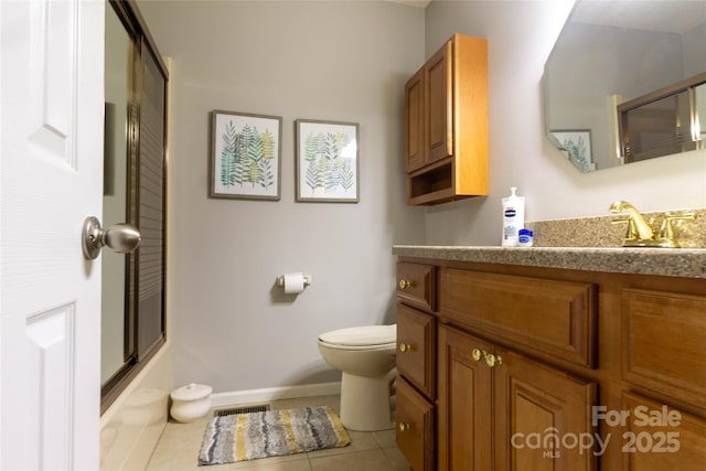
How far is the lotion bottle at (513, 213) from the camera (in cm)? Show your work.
Endpoints: (513, 186), (513, 246)
Actual size ≈ 25.7 cm
Apparent size = 246 − 186 = 60 px
Focal length ≈ 350 px
Depth = focal length × actual size ÷ apparent size = 350 × 25.7 ÷ 60 = 149.9 cm
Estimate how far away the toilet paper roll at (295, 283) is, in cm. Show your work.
Endpoints: (283, 281), (306, 281)
Actual size ≈ 13.6 cm
Apparent size = 306 − 283 = 23 px
Depth = focal length × actual size ÷ apparent size = 350 × 13.6 ÷ 23 = 207.0 cm
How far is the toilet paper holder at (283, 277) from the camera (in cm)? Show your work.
Endpoints: (276, 279), (311, 280)
Actual size ≈ 21.4 cm
Apparent size = √((311 − 276)² + (280 − 279)²) = 35 px
Depth = focal length × actual size ÷ apparent size = 350 × 21.4 ÷ 35 = 214.0 cm
